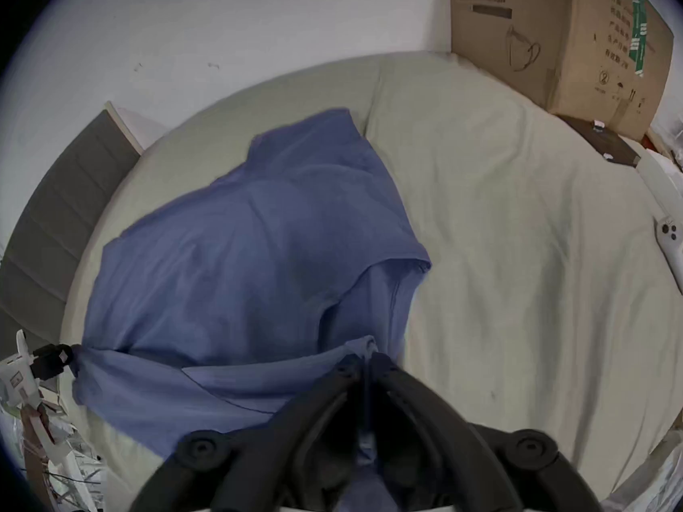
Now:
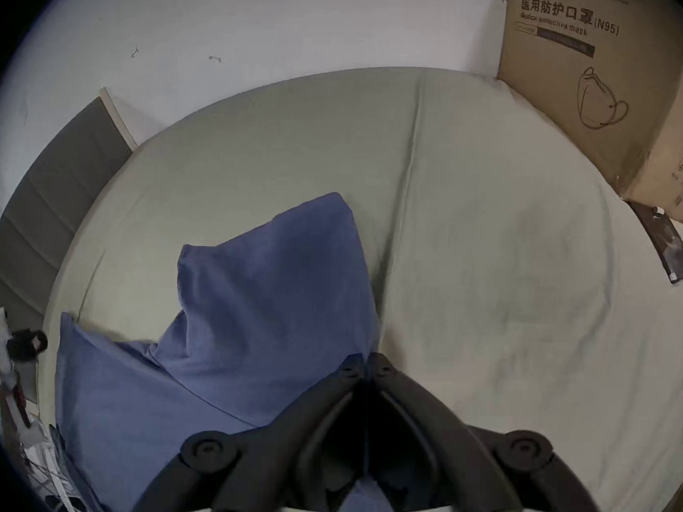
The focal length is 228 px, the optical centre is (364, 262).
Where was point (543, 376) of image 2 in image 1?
[471, 177]
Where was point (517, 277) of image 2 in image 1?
[444, 140]
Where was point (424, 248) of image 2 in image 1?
[385, 135]
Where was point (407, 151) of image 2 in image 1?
[373, 100]
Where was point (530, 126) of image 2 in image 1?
[467, 78]
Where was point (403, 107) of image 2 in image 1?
[370, 80]
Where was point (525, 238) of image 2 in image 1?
[449, 126]
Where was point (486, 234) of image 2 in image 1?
[422, 126]
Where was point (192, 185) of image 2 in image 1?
[224, 145]
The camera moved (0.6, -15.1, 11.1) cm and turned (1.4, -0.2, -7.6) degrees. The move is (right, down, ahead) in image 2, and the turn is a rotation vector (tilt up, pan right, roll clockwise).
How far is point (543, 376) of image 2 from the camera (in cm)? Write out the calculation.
Same point in image 1: (471, 177)
Lens distortion: too large to triangulate
Depth by eye ~ 11.3 cm
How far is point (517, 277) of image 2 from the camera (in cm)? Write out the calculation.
Same point in image 1: (444, 140)
Lens distortion: too large to triangulate
Depth by eye ~ 15.3 cm
